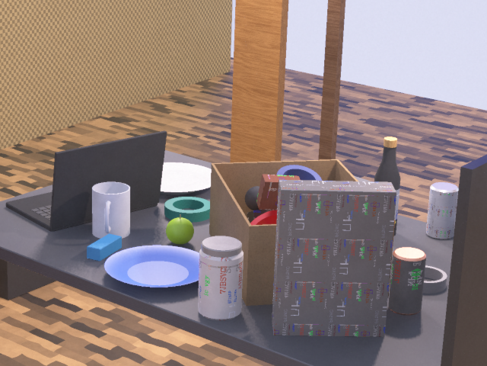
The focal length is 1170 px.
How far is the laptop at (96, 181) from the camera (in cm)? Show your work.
Actual span ≈ 38.8 cm
Edges: (6, 203), (163, 165)
Span in the image = √((163 − 6)² + (203 − 165)²) = 162 px
Depth = focal length × actual span ÷ span in the image = 1170 × 38.8 ÷ 162 = 280.2 cm
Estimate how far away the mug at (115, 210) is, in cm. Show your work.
Actual span ≈ 8.4 cm
Edges: (92, 210), (129, 210)
Span in the image = 129 − 92 = 37 px
Depth = focal length × actual span ÷ span in the image = 1170 × 8.4 ÷ 37 = 265.6 cm
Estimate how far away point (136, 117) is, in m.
6.863
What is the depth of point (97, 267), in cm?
248.8
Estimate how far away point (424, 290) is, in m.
2.420
